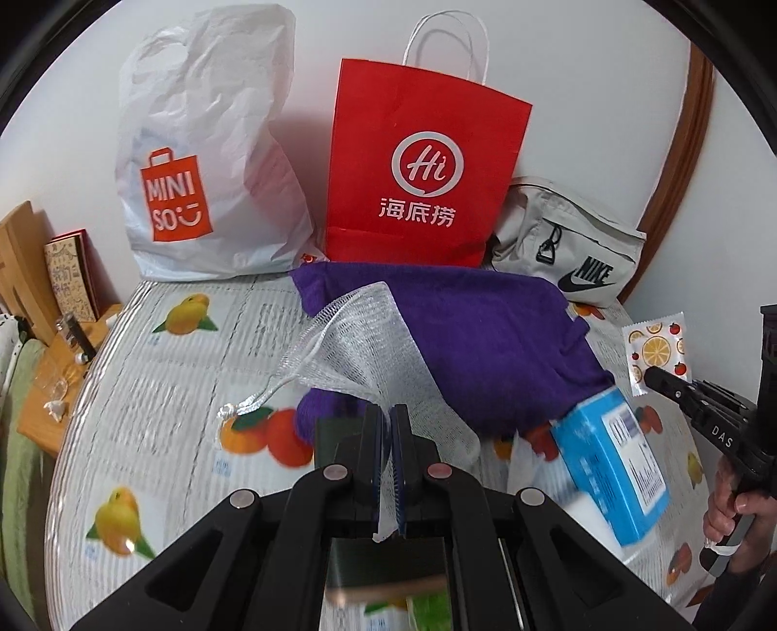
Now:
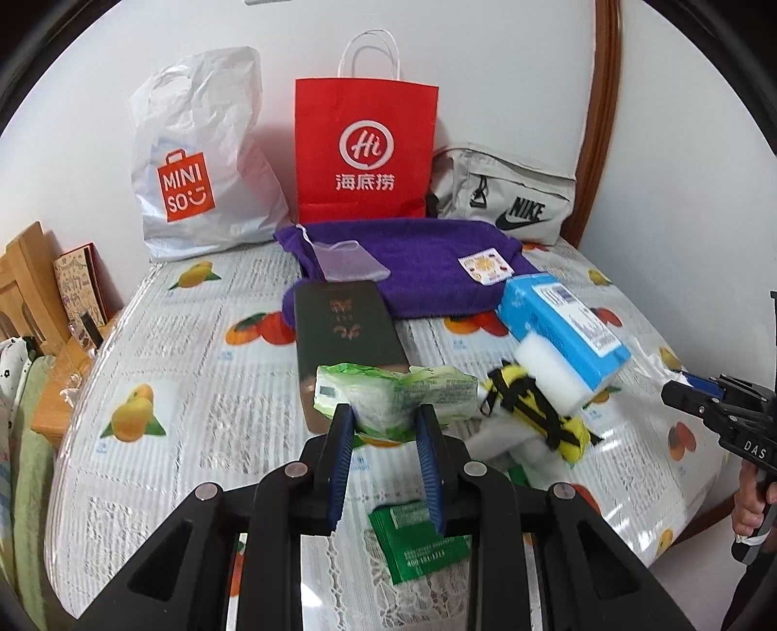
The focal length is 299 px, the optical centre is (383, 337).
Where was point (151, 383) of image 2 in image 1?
[133, 490]
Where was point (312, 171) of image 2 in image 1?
[350, 187]
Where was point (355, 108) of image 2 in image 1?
[421, 113]
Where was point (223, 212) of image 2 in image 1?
[224, 237]
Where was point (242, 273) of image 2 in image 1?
[245, 324]
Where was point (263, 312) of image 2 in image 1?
[269, 405]
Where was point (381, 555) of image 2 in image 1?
out of view
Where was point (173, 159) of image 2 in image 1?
[158, 161]
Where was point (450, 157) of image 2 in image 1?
[524, 193]
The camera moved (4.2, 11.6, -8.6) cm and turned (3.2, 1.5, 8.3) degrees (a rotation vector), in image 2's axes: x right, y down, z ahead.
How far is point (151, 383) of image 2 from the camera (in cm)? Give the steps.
In image 1: (133, 490)
Lens distortion: too large to triangulate
Estimated depth ≈ 23.3 cm
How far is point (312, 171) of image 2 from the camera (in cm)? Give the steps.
In image 1: (350, 187)
Lens distortion: too large to triangulate
Estimated depth ≈ 42.3 cm
